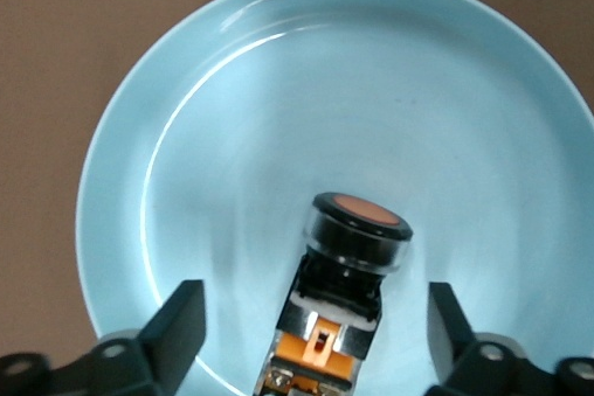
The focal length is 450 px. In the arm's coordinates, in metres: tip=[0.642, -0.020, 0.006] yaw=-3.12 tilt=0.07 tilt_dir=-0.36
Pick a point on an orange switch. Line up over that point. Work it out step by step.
Orange switch: at (338, 305)
Going straight down, the gripper lands at: (315, 312)
Gap right in the picture ≈ 0.011 m
Gap up in the picture ≈ 0.014 m
Picture right, in the arm's axes = (cos(yaw), sin(yaw)) = (cos(-3.12), sin(-3.12)) = (-1.000, -0.022)
Picture up, in the arm's axes = (-sin(yaw), cos(yaw)) = (0.022, -1.000)
Move = gap right * picture right + gap up * picture up = 0.011 * (-1.000, -0.022) + 0.014 * (0.022, -1.000) = (-0.011, -0.014) m
Target = tip + move = (0.642, -0.020) + (-0.011, -0.014) = (0.631, -0.034) m
Length of the move = sqrt((-0.011)^2 + (-0.014)^2) = 0.018 m
Already lined up (within 0.02 m)? 0.018 < 0.02, so yes
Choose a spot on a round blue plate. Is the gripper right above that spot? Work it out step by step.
Round blue plate: at (352, 90)
Going straight down, the gripper lands at: (315, 312)
Gap right in the picture ≈ 0.015 m
Gap up in the picture ≈ 0.080 m
Picture right, in the arm's axes = (cos(yaw), sin(yaw)) = (cos(-3.12), sin(-3.12)) = (-1.000, -0.022)
Picture up, in the arm's axes = (-sin(yaw), cos(yaw)) = (0.022, -1.000)
Move = gap right * picture right + gap up * picture up = 0.015 * (-1.000, -0.022) + 0.080 * (0.022, -1.000) = (-0.013, -0.080) m
Target = tip + move = (0.642, -0.020) + (-0.013, -0.080) = (0.629, -0.100) m
Length of the move = sqrt((-0.013)^2 + (-0.080)^2) = 0.081 m
Lined up (within 0.02 m)? 0.081 >= 0.02, so no
